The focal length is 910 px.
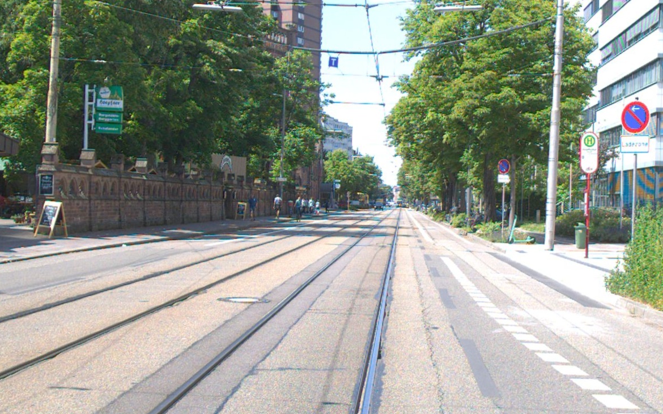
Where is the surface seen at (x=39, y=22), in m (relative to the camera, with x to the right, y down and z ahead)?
(-10.86, -6.57, 34.72)

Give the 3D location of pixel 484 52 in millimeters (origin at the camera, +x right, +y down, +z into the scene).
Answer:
(6680, -6399, 39503)

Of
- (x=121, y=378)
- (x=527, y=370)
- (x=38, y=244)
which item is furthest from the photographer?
(x=38, y=244)

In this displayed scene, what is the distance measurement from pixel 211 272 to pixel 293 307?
20.5 ft

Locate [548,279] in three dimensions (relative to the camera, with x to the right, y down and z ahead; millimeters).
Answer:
(5003, 1585, 20810)

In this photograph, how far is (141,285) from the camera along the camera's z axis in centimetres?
1623

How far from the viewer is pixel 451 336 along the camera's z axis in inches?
421

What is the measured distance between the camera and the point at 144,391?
24.2 ft

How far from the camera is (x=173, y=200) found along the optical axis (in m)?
45.8

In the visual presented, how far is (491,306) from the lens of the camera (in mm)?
14111

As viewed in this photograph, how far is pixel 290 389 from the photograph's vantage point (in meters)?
7.54

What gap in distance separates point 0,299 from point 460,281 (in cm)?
903

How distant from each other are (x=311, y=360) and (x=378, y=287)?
7805 mm

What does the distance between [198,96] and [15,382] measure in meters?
52.5

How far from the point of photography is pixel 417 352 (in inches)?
374

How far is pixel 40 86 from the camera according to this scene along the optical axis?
3585 centimetres

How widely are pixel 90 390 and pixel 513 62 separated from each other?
34.0 metres

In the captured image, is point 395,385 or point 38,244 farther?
point 38,244

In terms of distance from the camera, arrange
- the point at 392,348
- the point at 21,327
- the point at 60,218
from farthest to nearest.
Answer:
the point at 60,218 > the point at 21,327 > the point at 392,348

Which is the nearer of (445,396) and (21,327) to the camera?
(445,396)

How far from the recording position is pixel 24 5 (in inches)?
1631

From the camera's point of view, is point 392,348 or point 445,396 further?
point 392,348

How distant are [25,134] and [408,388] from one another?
30.0 m
